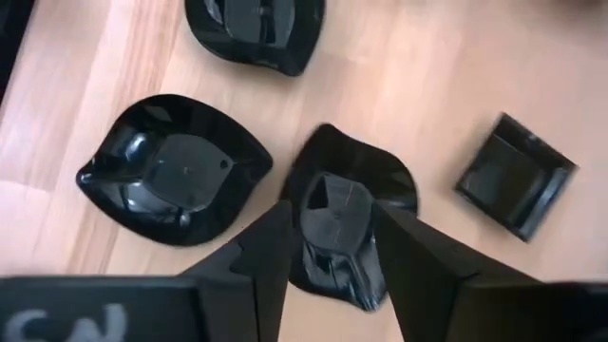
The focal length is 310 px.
One statement says the small square plate seen at column 514, row 180 is right of the image centre; another says it is left. Which should be accepted, the first or the second? Answer: the first
If a marble started at the small square plate seen at column 514, row 180 and rolled straight toward the left edge of the photo, would it cross the photo's centre line? Answer: yes
